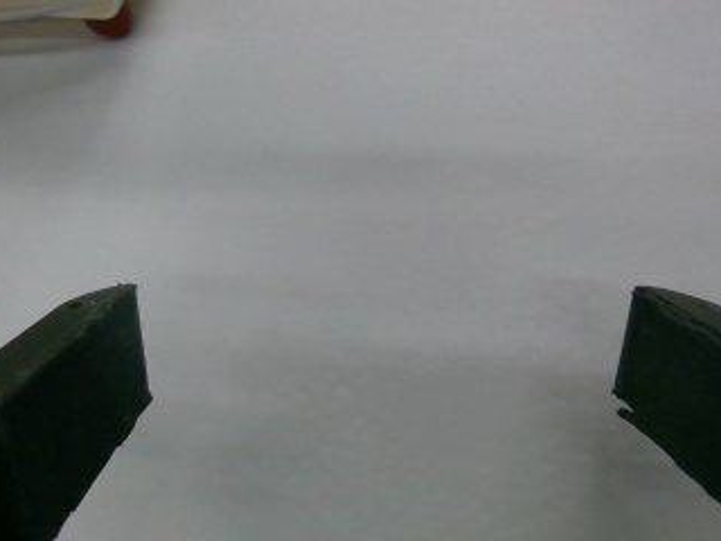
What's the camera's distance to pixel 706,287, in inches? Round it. Depth: 5in.
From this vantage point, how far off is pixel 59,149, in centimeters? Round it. Estimated at 16cm.
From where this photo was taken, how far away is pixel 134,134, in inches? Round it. Somewhere near 6in.
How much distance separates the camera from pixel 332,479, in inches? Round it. Looks like 4in.
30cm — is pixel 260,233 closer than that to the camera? yes
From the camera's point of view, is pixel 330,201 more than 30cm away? no
